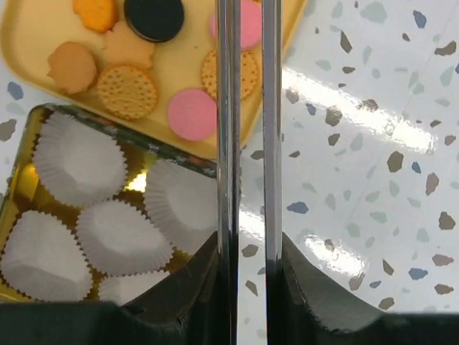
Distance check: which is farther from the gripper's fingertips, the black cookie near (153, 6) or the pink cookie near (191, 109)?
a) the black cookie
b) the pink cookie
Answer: a
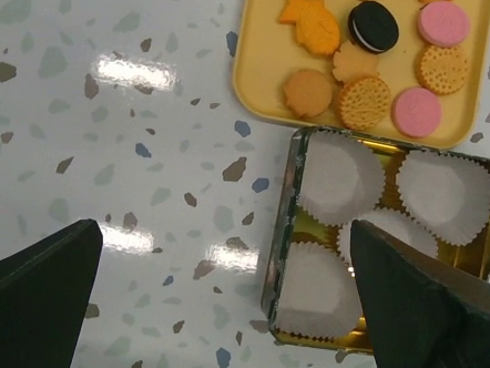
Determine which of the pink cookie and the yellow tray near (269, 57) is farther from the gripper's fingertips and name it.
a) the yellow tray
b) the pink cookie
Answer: b
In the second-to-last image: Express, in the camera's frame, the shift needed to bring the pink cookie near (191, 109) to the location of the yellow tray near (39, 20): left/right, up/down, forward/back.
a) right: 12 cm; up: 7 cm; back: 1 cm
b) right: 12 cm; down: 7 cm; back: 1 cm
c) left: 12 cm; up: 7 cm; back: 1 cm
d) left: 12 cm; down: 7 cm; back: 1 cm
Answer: c
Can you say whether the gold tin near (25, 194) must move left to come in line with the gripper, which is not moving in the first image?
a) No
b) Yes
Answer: a
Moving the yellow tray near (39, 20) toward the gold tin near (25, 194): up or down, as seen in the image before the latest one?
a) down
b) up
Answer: a
